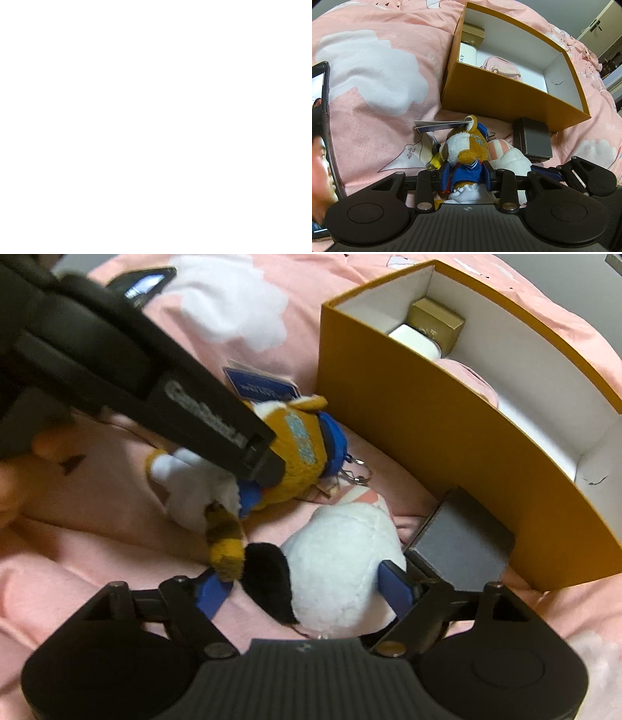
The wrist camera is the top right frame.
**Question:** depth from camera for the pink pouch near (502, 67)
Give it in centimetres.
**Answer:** Its depth is about 25 cm.

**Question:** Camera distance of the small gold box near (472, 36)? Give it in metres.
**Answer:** The depth is 0.26 m.

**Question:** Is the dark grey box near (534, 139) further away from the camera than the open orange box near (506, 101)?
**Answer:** yes

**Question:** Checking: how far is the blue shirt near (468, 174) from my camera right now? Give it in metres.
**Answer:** Around 0.12 m.

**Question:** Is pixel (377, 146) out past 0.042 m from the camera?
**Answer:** yes

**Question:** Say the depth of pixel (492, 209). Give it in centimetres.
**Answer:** 6 cm from the camera.

